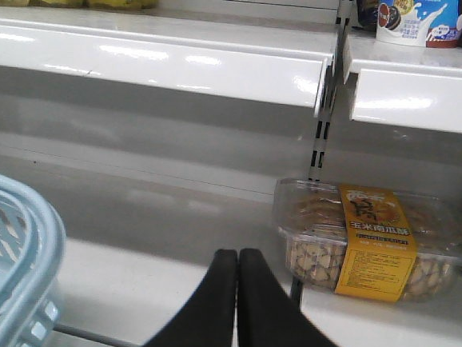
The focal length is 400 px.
Question: Give me the depth of the basket. (Unit: cm) Number only.
Answer: 24.3

Question: Compute the norm of the vector from the yellow label at <380, 255> to the basket at <25, 255>. (Unit: cm) Number only.
Answer: 34.7

Question: The yellow label at <380, 255> — how wide is it in reality? (Unit: cm) Number only.
Answer: 7.4

Question: What's the z-distance of the yellow label at <380, 255> from the camera? (Unit: cm) Number only.
Answer: 43.8

